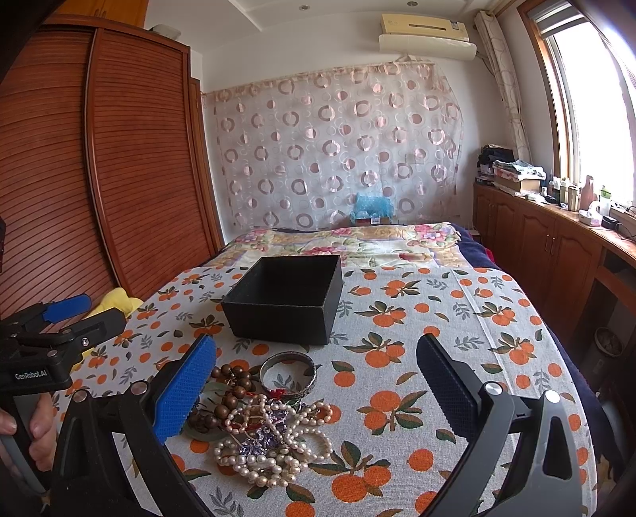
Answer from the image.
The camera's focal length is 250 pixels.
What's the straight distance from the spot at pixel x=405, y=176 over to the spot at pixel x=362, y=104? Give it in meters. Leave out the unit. 0.736
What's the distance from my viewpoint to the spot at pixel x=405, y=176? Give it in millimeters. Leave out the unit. 1937
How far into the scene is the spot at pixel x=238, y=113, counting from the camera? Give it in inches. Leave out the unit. 74.4
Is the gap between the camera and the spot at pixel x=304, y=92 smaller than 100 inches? Yes
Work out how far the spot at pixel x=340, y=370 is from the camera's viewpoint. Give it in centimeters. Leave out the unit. 23.9
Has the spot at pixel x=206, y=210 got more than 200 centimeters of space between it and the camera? No
